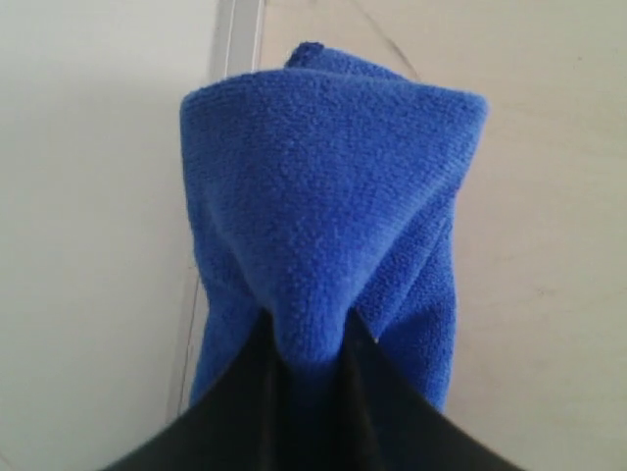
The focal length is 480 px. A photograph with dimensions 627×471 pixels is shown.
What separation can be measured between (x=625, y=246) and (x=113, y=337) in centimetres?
16.9

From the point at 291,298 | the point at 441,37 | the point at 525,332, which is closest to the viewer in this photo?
the point at 291,298

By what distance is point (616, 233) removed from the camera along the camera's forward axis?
0.526 ft

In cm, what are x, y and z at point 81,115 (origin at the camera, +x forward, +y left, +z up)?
(17.6, 8.3, 3.6)

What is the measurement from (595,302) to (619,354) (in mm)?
17

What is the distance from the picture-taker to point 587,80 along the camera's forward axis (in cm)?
17.3

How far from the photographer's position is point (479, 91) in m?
0.174

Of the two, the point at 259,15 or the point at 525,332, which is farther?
the point at 259,15

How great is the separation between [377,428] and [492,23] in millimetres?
163

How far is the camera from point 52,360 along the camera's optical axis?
15.6cm

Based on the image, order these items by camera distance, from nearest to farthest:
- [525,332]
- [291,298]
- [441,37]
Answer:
[291,298] → [525,332] → [441,37]

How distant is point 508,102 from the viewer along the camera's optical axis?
0.172 m

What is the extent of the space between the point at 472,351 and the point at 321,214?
8.9 centimetres

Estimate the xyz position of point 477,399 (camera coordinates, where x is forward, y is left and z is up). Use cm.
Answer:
(15.0, -5.1, -5.7)

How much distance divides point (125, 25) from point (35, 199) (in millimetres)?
73

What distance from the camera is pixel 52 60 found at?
0.182m

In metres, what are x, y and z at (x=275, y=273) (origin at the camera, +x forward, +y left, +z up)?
(0.091, 0.007, -0.011)

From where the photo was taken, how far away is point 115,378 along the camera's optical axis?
0.504 ft

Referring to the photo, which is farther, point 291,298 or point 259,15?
point 259,15

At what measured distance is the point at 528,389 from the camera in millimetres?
150

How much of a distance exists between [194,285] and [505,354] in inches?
4.00

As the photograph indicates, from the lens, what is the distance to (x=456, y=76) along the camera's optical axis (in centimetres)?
17.6

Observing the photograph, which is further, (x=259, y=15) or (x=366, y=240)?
(x=259, y=15)
